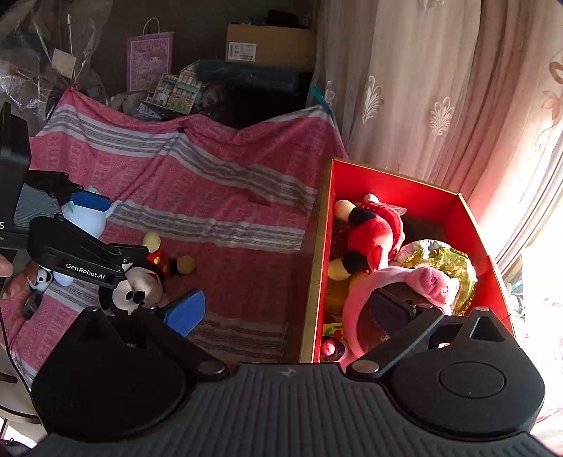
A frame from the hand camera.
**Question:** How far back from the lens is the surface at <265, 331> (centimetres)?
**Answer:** 43.3

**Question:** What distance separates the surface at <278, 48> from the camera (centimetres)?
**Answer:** 58.4

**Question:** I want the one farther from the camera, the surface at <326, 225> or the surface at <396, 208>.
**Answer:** surface at <396, 208>

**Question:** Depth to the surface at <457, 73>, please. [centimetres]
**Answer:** 39.9

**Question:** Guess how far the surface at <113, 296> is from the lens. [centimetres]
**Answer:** 35.9

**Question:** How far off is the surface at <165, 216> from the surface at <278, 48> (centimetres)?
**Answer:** 53.2

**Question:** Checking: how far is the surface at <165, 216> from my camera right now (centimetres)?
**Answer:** 60.9

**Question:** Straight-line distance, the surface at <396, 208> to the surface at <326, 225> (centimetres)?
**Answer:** 21.5

